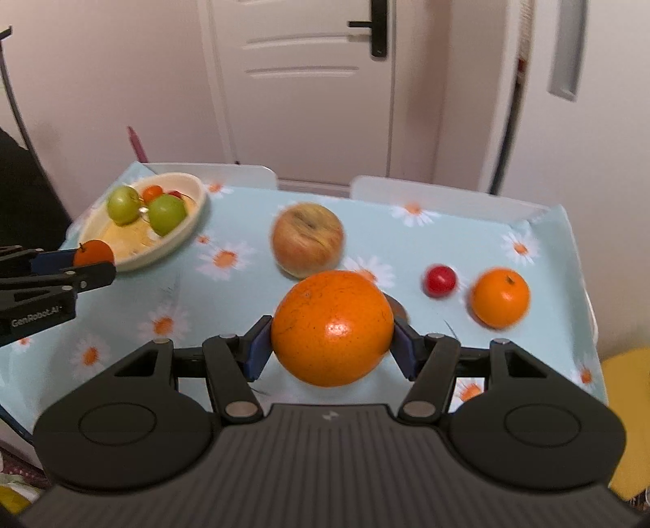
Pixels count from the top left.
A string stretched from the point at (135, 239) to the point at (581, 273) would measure 53.2 centimeters.
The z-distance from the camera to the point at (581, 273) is 22.6 centimeters.
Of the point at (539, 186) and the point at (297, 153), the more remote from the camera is the point at (297, 153).
